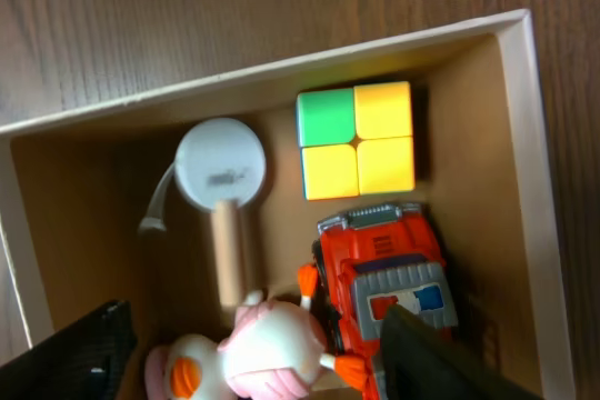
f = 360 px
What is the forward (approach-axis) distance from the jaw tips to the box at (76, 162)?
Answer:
4.0 inches
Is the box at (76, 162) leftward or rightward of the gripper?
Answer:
left
